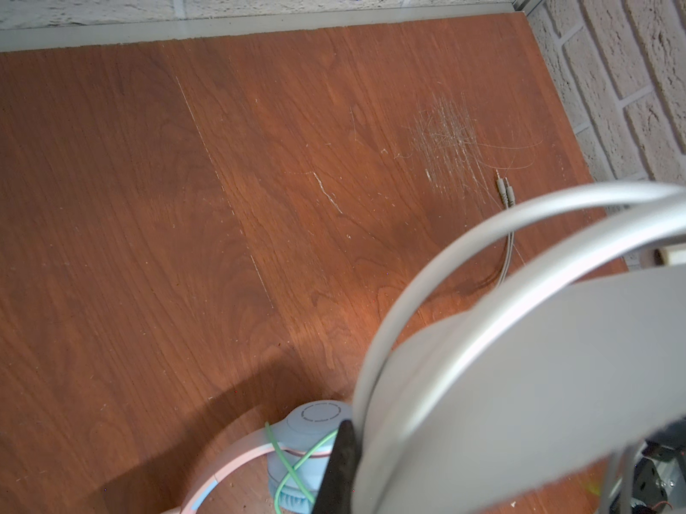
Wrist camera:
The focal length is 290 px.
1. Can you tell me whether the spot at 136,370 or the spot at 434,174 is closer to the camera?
Closer: the spot at 136,370
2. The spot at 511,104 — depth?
That's 0.460 m.
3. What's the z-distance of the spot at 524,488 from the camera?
Around 0.051 m.
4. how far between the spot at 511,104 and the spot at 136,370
About 0.587 m apart.
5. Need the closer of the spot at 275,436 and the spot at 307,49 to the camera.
It looks like the spot at 275,436 is nearer.
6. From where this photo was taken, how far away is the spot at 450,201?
I'd estimate 0.385 m.
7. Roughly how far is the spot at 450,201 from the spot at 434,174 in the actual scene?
The distance is about 0.041 m.
